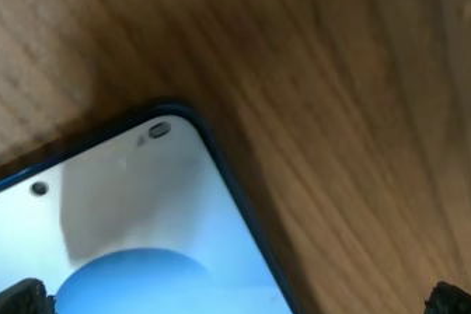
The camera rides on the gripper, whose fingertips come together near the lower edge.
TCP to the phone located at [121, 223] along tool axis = 2.1 cm.
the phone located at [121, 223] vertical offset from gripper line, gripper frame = Up 0.6 cm.
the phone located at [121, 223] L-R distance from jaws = Left 2.9 cm.
